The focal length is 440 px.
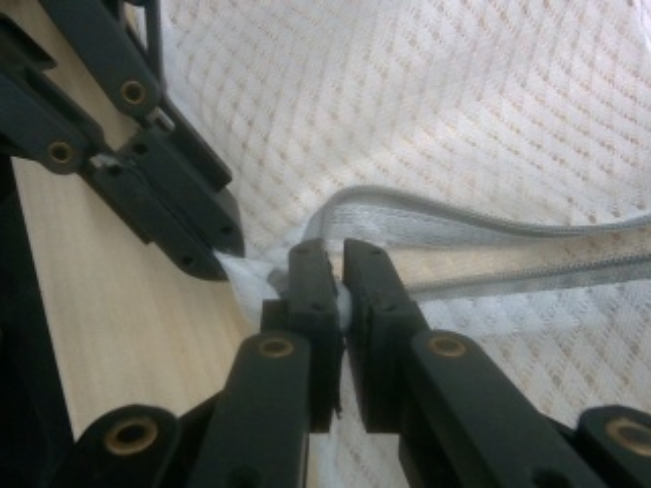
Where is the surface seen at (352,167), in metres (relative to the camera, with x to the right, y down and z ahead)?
(0.008, -0.023, 0.136)

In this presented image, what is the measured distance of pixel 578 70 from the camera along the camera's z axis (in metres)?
0.138

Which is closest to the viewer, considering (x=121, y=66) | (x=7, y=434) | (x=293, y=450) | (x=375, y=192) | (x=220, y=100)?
(x=293, y=450)

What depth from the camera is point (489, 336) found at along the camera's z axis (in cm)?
10.7

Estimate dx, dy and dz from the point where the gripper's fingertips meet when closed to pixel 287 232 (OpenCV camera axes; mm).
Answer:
(-11, -10, 14)

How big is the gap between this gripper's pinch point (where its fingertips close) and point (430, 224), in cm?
3.4

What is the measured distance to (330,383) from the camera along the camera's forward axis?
75 mm

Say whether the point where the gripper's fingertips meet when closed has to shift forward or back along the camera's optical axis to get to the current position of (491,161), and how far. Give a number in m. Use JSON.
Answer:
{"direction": "forward", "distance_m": 0.022}

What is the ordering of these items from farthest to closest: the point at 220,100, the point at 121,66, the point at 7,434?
the point at 7,434
the point at 220,100
the point at 121,66

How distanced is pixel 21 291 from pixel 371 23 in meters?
0.173

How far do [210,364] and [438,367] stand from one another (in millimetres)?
83

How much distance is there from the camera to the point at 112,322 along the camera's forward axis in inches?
5.17

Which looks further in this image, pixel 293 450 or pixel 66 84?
pixel 66 84

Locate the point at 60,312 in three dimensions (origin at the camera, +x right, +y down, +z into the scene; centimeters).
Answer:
(-8.4, 2.1, 13.3)

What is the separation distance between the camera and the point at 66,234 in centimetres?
13.7

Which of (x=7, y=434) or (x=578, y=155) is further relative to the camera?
(x=7, y=434)

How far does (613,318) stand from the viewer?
0.120 metres

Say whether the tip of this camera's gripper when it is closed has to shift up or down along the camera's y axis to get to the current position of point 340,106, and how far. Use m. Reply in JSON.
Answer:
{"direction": "up", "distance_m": 0.050}

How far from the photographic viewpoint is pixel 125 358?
0.129 metres

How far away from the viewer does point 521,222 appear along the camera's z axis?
5.08 inches

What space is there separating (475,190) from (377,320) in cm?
7.5

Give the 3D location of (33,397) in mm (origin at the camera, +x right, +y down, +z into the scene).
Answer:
(-126, 67, 182)

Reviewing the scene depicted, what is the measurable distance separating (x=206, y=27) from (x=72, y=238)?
8.5 cm

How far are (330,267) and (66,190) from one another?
103mm

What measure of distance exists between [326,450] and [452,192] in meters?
0.079

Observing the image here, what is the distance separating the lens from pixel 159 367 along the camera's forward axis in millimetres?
128

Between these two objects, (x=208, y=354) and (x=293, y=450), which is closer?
(x=293, y=450)
